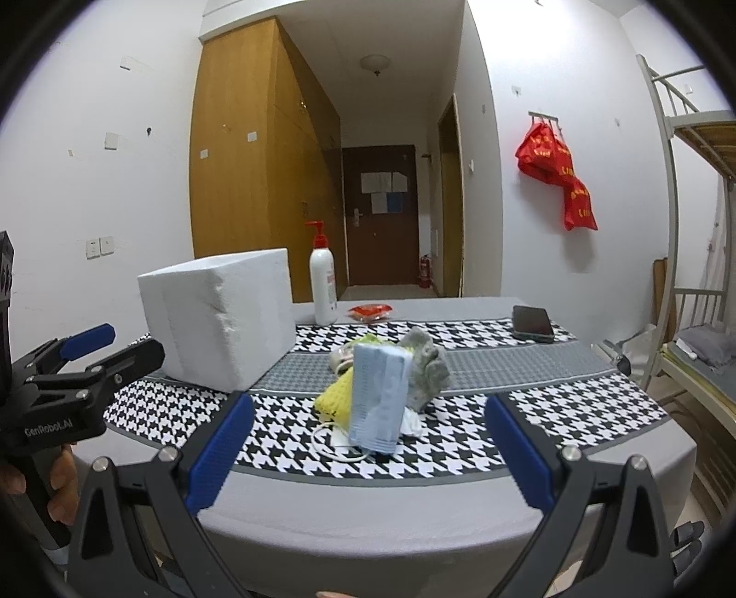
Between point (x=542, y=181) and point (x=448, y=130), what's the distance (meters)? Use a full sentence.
Going straight from point (x=542, y=181) to point (x=448, y=130) covers 1.61 meters.

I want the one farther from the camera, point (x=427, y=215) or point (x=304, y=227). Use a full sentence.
Measured from the camera, the farther of point (x=427, y=215) and point (x=304, y=227) is point (x=427, y=215).

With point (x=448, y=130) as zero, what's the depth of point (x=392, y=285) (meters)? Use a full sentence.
Relative to point (x=448, y=130), point (x=392, y=285) is further back by 1.81 meters.

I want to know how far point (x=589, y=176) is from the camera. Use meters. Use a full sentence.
Point (x=589, y=176) sits 1.11 meters from the camera.

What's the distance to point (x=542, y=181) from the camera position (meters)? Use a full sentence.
From the viewpoint of this photo, point (x=542, y=181) is 1.14 meters away.

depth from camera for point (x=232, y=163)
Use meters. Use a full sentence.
From the lens, point (x=232, y=163) is about 1.38 meters away.

